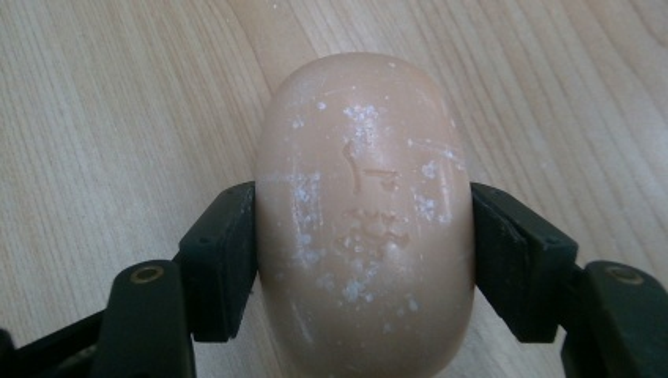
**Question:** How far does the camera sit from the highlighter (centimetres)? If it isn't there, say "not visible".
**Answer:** not visible

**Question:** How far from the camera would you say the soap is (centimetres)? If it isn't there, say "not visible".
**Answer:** 7.4

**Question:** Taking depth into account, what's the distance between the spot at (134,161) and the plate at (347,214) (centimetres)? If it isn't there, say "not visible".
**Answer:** not visible

